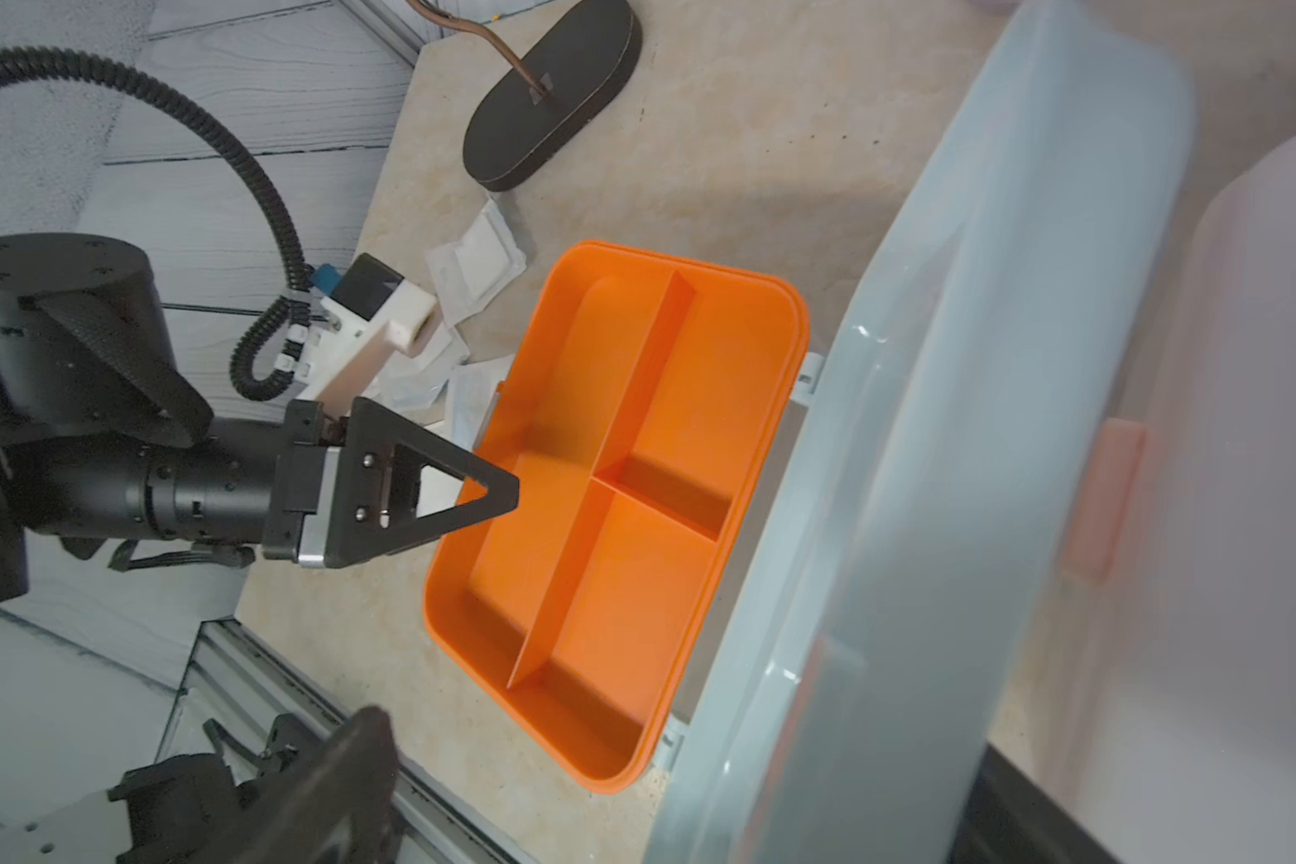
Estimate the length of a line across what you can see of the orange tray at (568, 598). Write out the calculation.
True size ~ 22.6 cm
Edges: (518, 721), (695, 263)
Size in pixels = sqrt((695 - 518)**2 + (721 - 263)**2) = 491 px
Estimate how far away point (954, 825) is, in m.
0.065
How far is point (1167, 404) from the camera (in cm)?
15.5
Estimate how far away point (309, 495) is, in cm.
22.5
